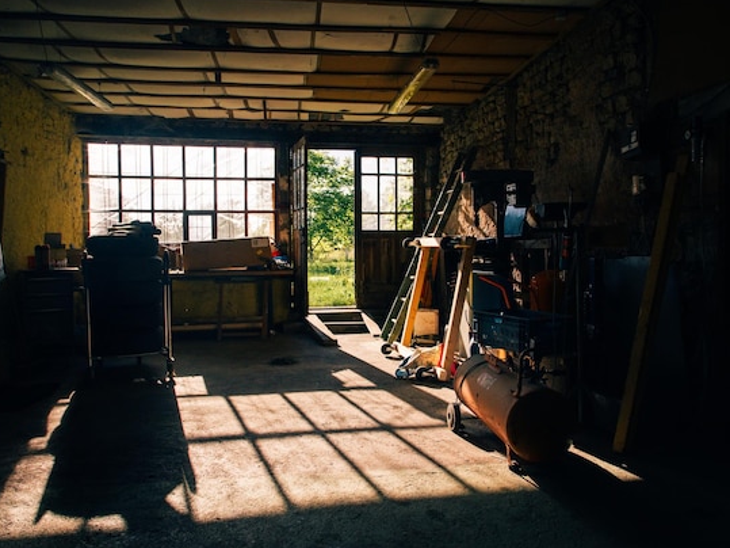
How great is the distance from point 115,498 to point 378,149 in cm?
777

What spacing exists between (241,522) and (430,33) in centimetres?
481

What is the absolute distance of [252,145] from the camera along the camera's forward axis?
9340mm

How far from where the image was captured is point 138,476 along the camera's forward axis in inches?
124

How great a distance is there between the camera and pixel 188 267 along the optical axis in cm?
795

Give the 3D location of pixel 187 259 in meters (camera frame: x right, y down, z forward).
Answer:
(-2.52, -0.20, 7.95)

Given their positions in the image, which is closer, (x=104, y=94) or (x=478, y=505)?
(x=478, y=505)

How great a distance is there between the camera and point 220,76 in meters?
6.85

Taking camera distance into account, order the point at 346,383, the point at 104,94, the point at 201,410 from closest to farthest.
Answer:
the point at 201,410, the point at 346,383, the point at 104,94

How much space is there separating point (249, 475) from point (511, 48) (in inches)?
202

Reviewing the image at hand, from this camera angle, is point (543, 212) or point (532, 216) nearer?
point (543, 212)

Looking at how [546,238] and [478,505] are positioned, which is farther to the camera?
[546,238]

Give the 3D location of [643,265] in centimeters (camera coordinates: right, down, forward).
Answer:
(200, -6, 413)

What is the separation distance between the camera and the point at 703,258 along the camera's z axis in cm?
404

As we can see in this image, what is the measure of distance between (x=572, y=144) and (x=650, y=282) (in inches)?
92.7

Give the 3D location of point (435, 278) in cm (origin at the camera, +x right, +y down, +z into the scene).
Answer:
(102, 7, 826)

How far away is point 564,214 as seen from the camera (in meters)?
4.92

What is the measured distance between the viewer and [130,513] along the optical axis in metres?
2.71

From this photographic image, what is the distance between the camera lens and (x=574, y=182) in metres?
5.63

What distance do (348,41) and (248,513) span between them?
15.5 ft

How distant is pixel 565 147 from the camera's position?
582 centimetres

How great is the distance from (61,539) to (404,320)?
5494 mm

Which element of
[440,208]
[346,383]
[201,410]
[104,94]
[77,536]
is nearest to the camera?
[77,536]
